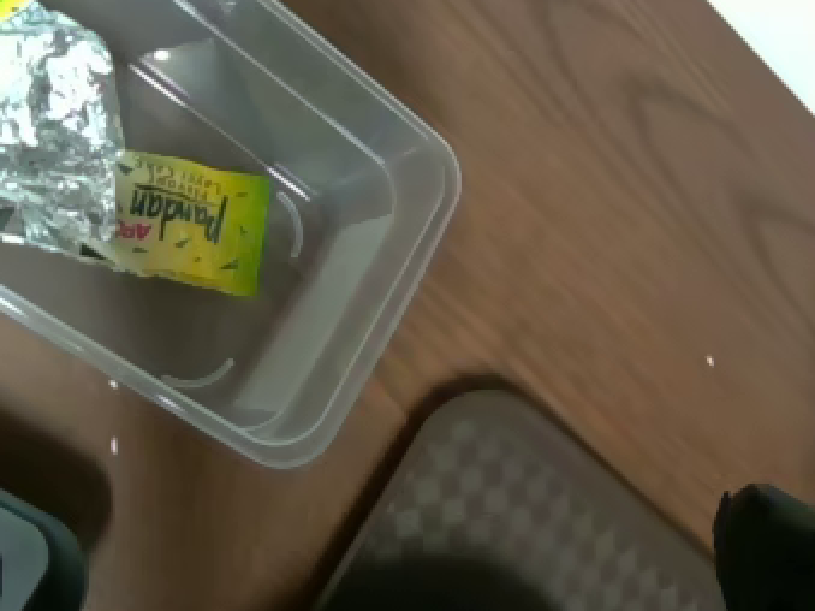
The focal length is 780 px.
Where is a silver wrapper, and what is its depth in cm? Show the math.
Pixel: (34, 123)
Edges: (23, 242), (42, 5)
Apparent size = √((42 − 23)² + (242 − 5)²) = 238 px
Real size ≈ 8.8 cm
Depth = focal length × real size / apparent size = 780 × 8.8 / 238 = 28.8 cm
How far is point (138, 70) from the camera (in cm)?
34.1
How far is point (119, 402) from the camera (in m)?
0.319
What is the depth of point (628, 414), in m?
0.430
